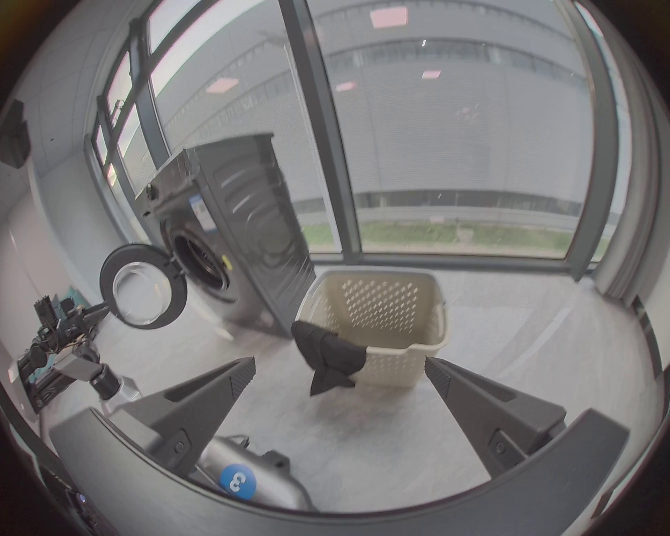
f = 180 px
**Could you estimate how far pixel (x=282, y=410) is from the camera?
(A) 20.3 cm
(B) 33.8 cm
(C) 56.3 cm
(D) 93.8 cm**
C

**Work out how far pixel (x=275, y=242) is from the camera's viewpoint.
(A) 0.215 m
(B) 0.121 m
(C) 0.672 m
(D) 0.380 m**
C

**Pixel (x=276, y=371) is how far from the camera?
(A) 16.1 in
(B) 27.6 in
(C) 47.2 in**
B

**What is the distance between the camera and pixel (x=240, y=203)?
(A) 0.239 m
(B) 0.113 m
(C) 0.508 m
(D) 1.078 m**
C

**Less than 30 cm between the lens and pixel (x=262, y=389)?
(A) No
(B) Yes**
A

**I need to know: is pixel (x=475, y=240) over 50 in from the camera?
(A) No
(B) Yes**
A

